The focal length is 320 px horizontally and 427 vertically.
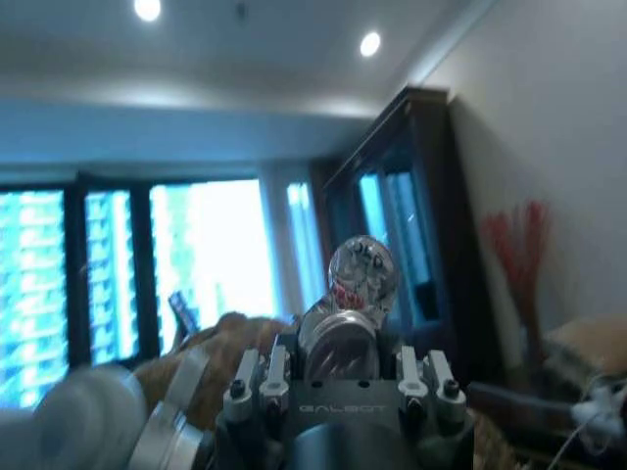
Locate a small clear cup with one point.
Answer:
(360, 277)

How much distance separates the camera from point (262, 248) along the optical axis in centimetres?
300.6
